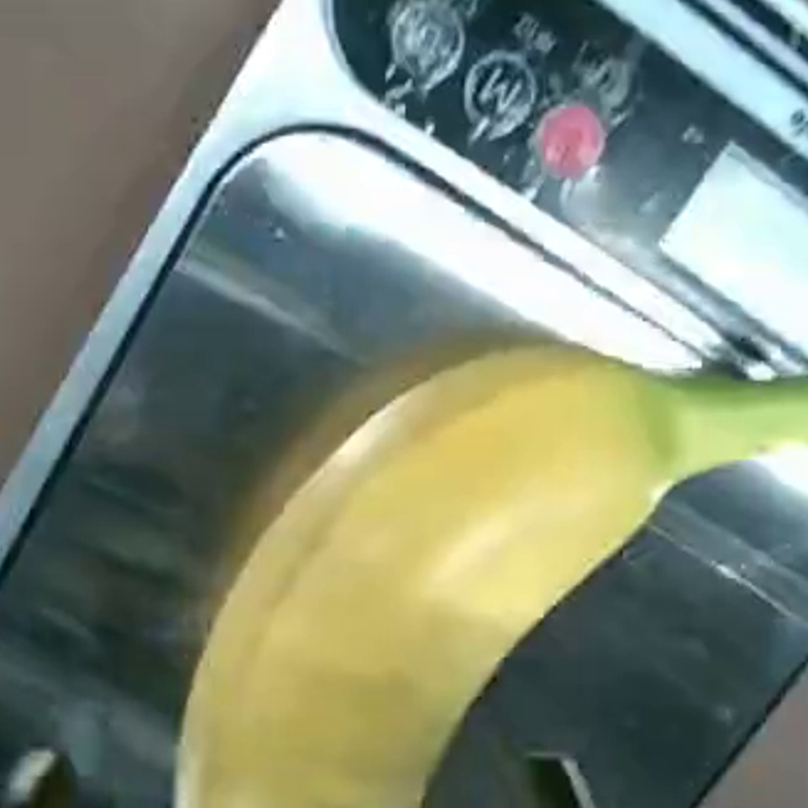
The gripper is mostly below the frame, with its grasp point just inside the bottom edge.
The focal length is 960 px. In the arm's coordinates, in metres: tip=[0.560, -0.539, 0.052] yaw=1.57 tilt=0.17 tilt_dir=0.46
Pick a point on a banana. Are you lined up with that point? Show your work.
Banana: at (371, 683)
Spot straight below the gripper: (299, 784)
Offset right in the picture: about 0.012 m
Offset up in the picture: about 0.019 m
Picture right, in the arm's axes = (cos(yaw), sin(yaw)) = (cos(1.57), sin(1.57)) = (0.001, 1.000)
Picture up, in the arm's axes = (-sin(yaw), cos(yaw)) = (-1.000, 0.001)
Move = offset right * picture right + offset up * picture up = 0.012 * (0.001, 1.000) + 0.019 * (-1.000, 0.001) = (-0.019, 0.012) m
Goal = tip + move = (0.560, -0.539) + (-0.019, 0.012) = (0.541, -0.527) m
Distance to move = sqrt((-0.019)^2 + 0.012^2) = 0.022 m
Lined up (within 0.02 m)? 0.022 >= 0.02, so no
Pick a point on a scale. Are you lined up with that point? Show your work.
Scale: at (174, 485)
Spot straight below the gripper: (299, 784)
Offset right in the picture: about -0.022 m
Offset up in the picture: about 0.042 m
Picture right, in the arm's axes = (cos(yaw), sin(yaw)) = (cos(1.57), sin(1.57)) = (0.001, 1.000)
Picture up, in the arm's axes = (-sin(yaw), cos(yaw)) = (-1.000, 0.001)
Move = offset right * picture right + offset up * picture up = -0.022 * (0.001, 1.000) + 0.042 * (-1.000, 0.001) = (-0.042, -0.022) m
Goal = tip + move = (0.560, -0.539) + (-0.042, -0.022) = (0.518, -0.561) m
Distance to move = sqrt((-0.042)^2 + (-0.022)^2) = 0.047 m
Lined up (within 0.02 m)? 0.047 >= 0.02, so no
